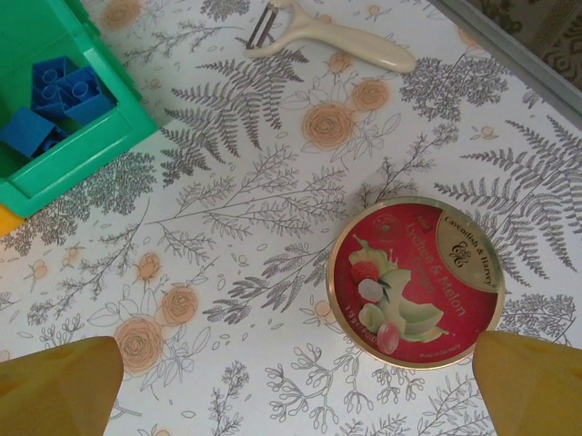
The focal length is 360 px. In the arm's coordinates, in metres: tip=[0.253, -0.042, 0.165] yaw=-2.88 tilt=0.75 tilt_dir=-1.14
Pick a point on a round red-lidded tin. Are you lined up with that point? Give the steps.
Round red-lidded tin: pixel (416, 282)
Where the gripper would land if it went straight down: (333, 336)
Gap right in the image ≈ 0.050 m
Gap up in the image ≈ 0.029 m
Image right, in the arm's axes = (cos(yaw), sin(yaw)) = (cos(-2.88), sin(-2.88)) = (-0.966, -0.259)
Image up, in the arm's axes = (-sin(yaw), cos(yaw)) = (0.259, -0.966)
Move = gap right × image right + gap up × image up = 0.050 × (-0.966, -0.259) + 0.029 × (0.259, -0.966) = (-0.041, -0.041) m
Target = tip + move = (0.253, -0.042) + (-0.041, -0.041) = (0.212, -0.083) m
Length of the move = √((-0.041)² + (-0.041)²) = 0.058 m
Lined up (within 0.02 m)? 0.058 ≥ 0.02, so no
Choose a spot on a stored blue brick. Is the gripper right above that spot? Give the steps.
Stored blue brick: pixel (29, 133)
Where the gripper would land if it went straight down: (333, 336)
Gap right in the image ≈ -0.223 m
Gap up in the image ≈ 0.152 m
Image right, in the arm's axes = (cos(yaw), sin(yaw)) = (cos(-2.88), sin(-2.88)) = (-0.966, -0.259)
Image up, in the arm's axes = (-sin(yaw), cos(yaw)) = (0.259, -0.966)
Move = gap right × image right + gap up × image up = -0.223 × (-0.966, -0.259) + 0.152 × (0.259, -0.966) = (0.255, -0.089) m
Target = tip + move = (0.253, -0.042) + (0.255, -0.089) = (0.508, -0.131) m
Length of the move = √(0.255² + (-0.089)²) = 0.270 m
Lined up (within 0.02 m)? 0.270 ≥ 0.02, so no
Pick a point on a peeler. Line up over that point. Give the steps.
Peeler: pixel (366, 45)
Where the gripper would land if it went straight down: (333, 336)
Gap right in the image ≈ 0.038 m
Gap up in the image ≈ 0.210 m
Image right, in the arm's axes = (cos(yaw), sin(yaw)) = (cos(-2.88), sin(-2.88)) = (-0.966, -0.259)
Image up, in the arm's axes = (-sin(yaw), cos(yaw)) = (0.259, -0.966)
Move = gap right × image right + gap up × image up = 0.038 × (-0.966, -0.259) + 0.210 × (0.259, -0.966) = (0.018, -0.213) m
Target = tip + move = (0.253, -0.042) + (0.018, -0.213) = (0.271, -0.255) m
Length of the move = √(0.018² + (-0.213)²) = 0.214 m
Lined up before the move (within 0.02 m)? 0.214 ≥ 0.02, so no
